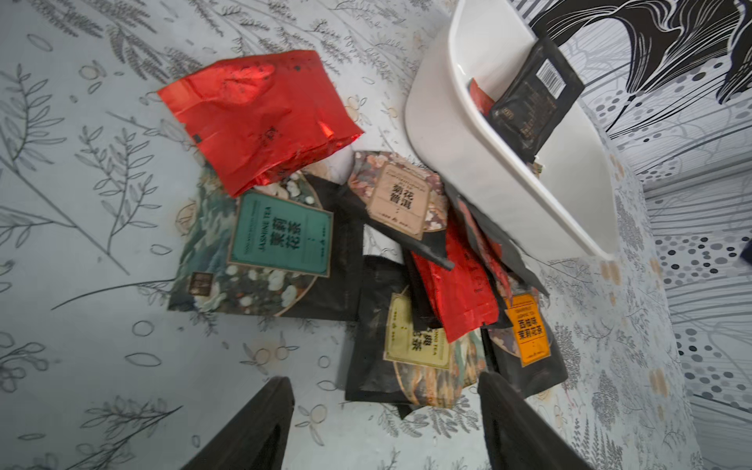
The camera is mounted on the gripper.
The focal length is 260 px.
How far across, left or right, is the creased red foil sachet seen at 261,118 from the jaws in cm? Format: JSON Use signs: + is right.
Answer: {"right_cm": -5.9}
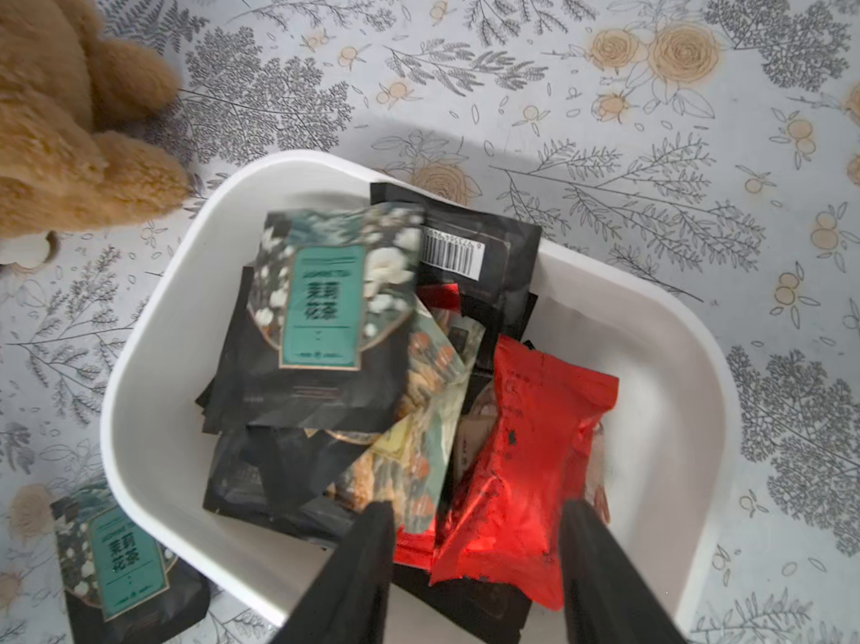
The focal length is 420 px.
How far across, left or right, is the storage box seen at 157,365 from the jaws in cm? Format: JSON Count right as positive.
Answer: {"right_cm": -15.0}
